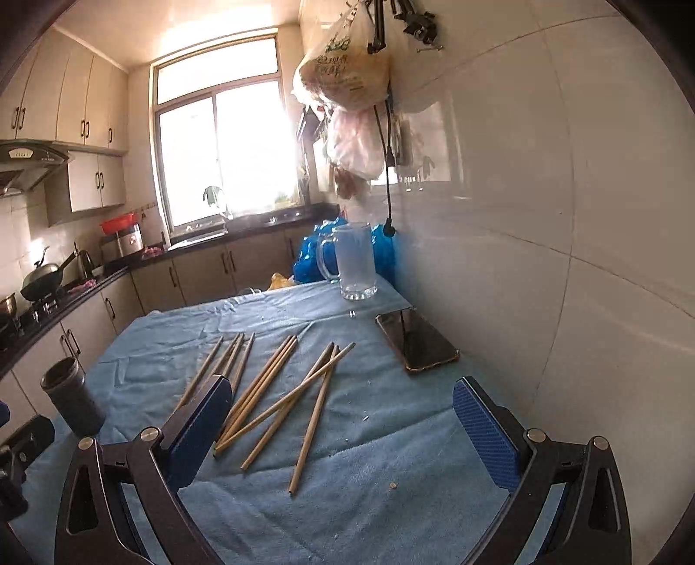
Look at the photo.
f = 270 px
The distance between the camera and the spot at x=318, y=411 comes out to 0.28 m.
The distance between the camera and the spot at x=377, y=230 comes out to 0.80 m.
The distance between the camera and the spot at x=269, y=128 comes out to 1.74 m.
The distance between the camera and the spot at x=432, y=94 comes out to 0.38 m.
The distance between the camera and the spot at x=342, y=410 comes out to 0.28 m.
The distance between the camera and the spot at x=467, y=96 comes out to 0.30 m.
